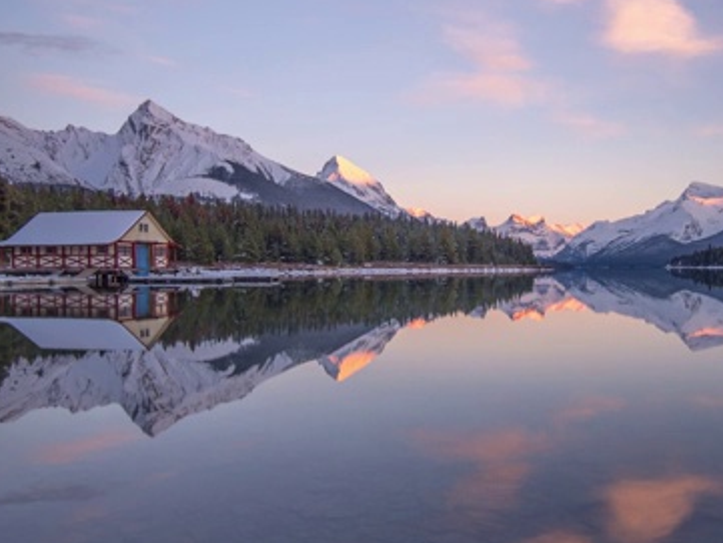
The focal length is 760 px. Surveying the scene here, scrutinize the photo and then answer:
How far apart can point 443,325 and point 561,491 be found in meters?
27.0

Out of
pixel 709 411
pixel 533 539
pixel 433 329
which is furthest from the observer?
pixel 433 329

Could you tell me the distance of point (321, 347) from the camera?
28163mm

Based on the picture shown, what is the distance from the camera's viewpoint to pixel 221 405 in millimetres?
17463

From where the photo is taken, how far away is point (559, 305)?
5720 cm

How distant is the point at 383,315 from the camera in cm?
4307

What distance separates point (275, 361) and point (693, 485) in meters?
15.8

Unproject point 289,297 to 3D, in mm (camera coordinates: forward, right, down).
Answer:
(59368, -5583, 2026)

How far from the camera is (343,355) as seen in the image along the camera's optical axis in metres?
25.9

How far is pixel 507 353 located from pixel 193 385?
38.4 ft

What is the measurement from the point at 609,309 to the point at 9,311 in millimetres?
38827

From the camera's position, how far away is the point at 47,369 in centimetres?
2219

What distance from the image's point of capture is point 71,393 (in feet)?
62.0

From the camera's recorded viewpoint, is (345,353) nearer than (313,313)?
Yes

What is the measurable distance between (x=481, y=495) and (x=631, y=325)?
31.4 m

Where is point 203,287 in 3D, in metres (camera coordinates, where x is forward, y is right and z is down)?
(76.46, -15.77, 1.59)

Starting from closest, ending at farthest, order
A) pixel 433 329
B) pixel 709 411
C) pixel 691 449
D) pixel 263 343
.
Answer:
1. pixel 691 449
2. pixel 709 411
3. pixel 263 343
4. pixel 433 329

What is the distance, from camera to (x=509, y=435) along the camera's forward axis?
1393 centimetres

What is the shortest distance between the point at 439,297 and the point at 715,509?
53.8 metres

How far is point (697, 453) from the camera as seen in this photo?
12418 mm

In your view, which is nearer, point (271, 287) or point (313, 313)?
point (313, 313)

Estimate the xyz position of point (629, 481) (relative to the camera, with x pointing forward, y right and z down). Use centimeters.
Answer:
(1085, 389, 304)
